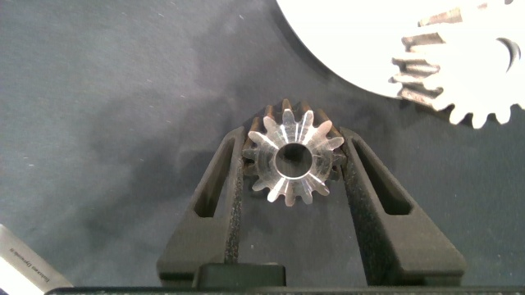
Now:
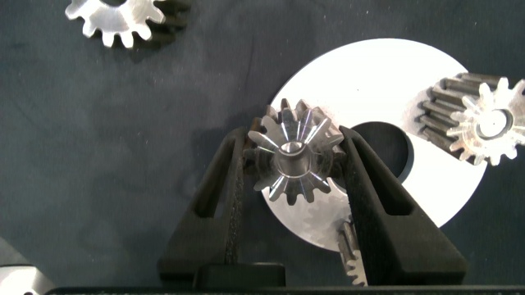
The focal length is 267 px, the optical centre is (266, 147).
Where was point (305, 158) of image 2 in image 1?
moved
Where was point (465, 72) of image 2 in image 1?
out of view
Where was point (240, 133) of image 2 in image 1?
on the gripper
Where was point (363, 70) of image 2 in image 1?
out of view
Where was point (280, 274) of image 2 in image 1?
on the gripper
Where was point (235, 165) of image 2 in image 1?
on the gripper
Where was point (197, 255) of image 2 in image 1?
on the gripper
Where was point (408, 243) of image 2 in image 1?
on the gripper
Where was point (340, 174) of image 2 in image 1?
on the gripper
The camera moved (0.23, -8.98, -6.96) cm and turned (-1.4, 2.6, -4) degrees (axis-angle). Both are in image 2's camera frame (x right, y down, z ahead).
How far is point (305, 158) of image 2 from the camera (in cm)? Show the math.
In image 1: it moved, so can't triangulate
Estimated depth ≈ 10.6 cm
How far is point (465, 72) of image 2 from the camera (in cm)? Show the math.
In image 1: out of view, so can't triangulate
Estimated depth ≈ 14.0 cm
